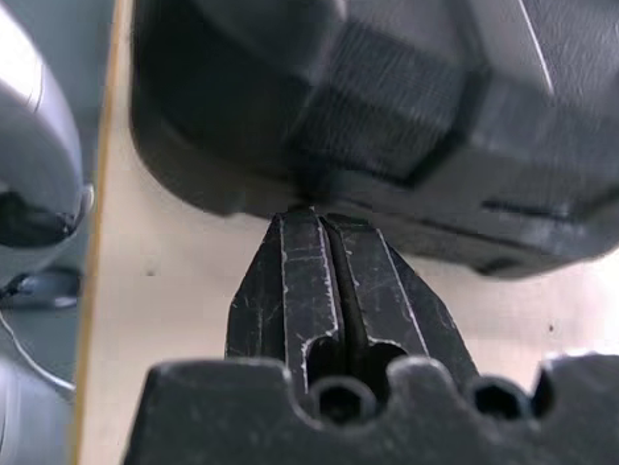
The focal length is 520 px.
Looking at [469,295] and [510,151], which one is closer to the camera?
[510,151]

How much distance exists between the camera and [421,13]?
9.8 centimetres

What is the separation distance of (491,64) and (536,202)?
0.036 metres

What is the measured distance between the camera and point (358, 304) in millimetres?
70

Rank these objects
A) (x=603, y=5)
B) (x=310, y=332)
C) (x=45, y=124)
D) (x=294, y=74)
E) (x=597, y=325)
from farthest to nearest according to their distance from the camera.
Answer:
(x=45, y=124) → (x=597, y=325) → (x=603, y=5) → (x=294, y=74) → (x=310, y=332)

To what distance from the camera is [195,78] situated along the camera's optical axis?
99mm

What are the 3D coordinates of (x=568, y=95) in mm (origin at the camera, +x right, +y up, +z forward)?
(54, 28, 110)

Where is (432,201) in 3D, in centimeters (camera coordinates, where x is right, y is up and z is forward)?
(2.6, 0.7, 11.4)

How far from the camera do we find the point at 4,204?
0.479 m

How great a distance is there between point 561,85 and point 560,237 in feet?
0.127

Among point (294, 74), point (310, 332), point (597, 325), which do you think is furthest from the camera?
point (597, 325)

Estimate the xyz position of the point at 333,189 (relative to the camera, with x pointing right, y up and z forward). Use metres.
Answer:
(0.005, 0.009, 0.109)

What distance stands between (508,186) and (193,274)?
0.245ft

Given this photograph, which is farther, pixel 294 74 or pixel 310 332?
pixel 294 74

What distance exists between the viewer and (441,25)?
9.9 cm

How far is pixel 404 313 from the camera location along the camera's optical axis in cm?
6.8

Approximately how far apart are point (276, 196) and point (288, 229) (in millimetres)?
22

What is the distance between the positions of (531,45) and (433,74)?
0.027 metres

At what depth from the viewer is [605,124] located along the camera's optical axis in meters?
0.113

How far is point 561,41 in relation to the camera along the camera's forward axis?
0.375 feet

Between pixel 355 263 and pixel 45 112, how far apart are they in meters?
0.369

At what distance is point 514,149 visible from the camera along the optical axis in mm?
105

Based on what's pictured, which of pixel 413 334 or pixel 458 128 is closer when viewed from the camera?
pixel 413 334
